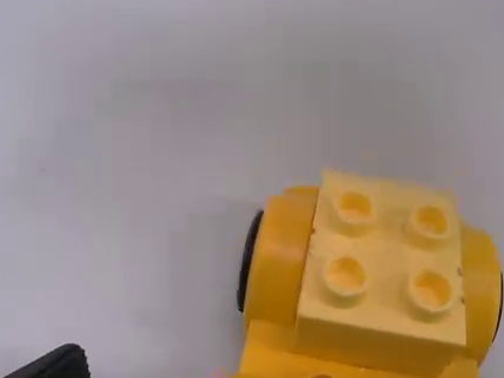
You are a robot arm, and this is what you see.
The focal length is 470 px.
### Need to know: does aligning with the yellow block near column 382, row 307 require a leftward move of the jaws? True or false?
False

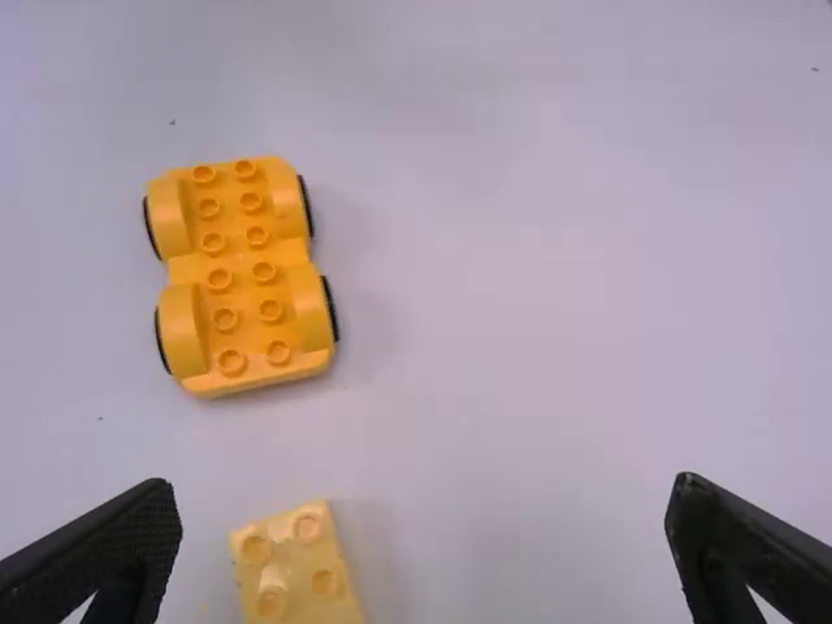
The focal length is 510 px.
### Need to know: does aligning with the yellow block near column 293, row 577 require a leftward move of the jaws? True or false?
True

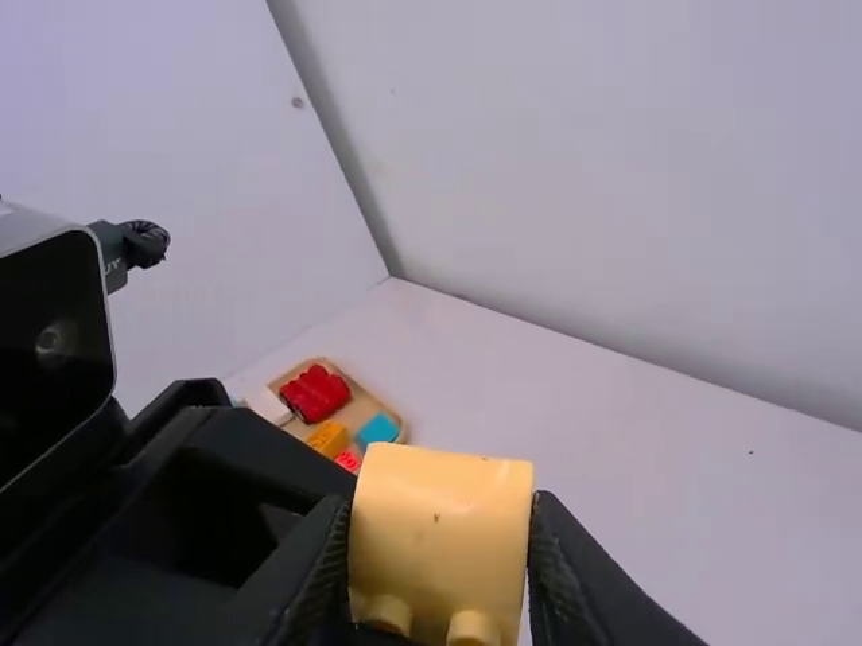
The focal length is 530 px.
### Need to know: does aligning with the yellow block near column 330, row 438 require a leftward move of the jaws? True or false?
True

